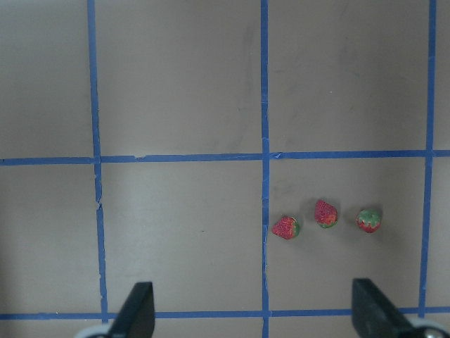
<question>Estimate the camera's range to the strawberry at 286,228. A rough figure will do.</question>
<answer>Around 0.45 m</answer>
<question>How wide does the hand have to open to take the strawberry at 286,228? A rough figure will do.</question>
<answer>Around 0.03 m</answer>
